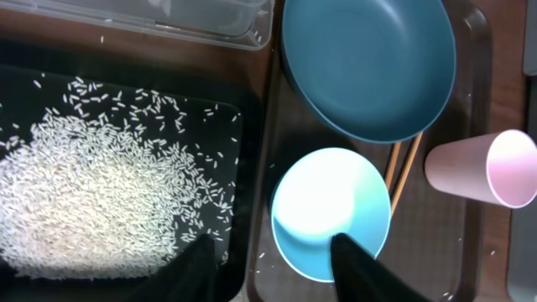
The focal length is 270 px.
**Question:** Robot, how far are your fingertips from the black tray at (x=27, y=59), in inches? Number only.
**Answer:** 10

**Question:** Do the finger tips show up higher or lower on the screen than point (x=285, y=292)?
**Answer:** higher

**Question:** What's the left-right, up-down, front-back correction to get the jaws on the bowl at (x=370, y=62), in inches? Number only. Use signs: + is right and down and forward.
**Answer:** 5, -1, 10

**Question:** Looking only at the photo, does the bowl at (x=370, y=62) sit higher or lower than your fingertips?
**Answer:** higher

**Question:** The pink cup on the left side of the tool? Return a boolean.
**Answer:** false

